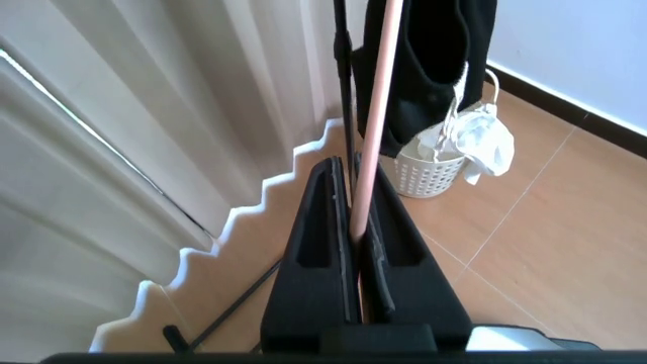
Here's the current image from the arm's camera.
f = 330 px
Question: Work out which of the surface at (223, 292) and the surface at (126, 61) is closer to the camera.
Answer: The surface at (126, 61).

Question: What depth does the camera see the surface at (248, 95) at, in cm?
Answer: About 111.6 cm.

Question: depth from camera for the surface at (235, 346)
Give it in cm.
Answer: About 112.9 cm.

Question: how far away is the surface at (235, 346) from the surface at (223, 292)
Give it in cm.
Answer: About 20.2 cm.

